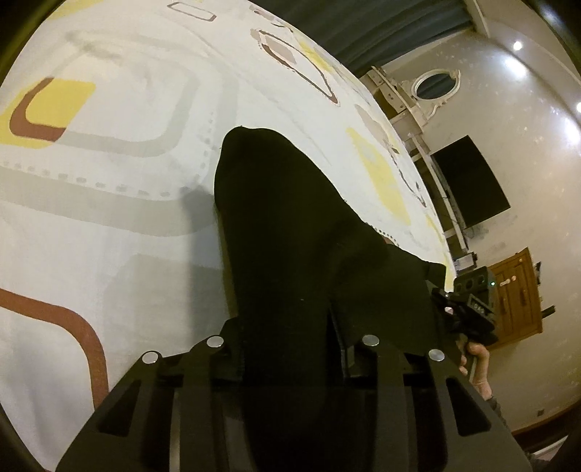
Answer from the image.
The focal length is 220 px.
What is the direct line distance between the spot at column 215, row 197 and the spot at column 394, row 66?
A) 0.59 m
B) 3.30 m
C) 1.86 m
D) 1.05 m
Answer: B) 3.30 m
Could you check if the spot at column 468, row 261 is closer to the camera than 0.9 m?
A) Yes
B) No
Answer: B) No
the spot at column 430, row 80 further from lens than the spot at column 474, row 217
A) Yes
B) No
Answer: A) Yes
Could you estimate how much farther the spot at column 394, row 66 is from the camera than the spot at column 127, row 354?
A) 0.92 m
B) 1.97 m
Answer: B) 1.97 m
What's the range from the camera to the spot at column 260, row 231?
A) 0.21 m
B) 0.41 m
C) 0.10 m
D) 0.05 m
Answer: C) 0.10 m
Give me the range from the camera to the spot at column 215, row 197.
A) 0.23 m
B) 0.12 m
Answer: B) 0.12 m
